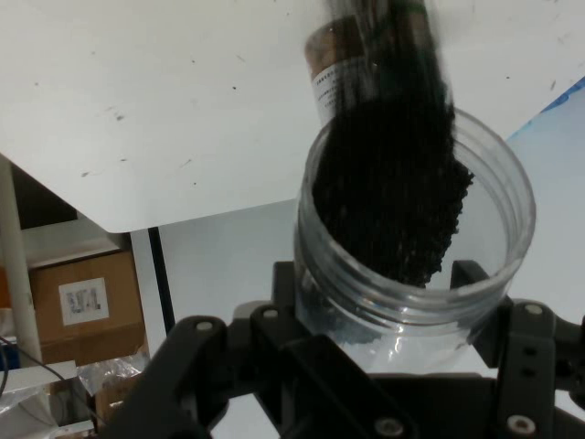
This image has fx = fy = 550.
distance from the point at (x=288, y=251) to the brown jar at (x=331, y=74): 754 millimeters
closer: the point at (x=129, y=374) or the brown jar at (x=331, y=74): the brown jar at (x=331, y=74)
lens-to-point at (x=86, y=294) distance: 1269 millimeters
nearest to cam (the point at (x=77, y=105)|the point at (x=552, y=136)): the point at (x=77, y=105)
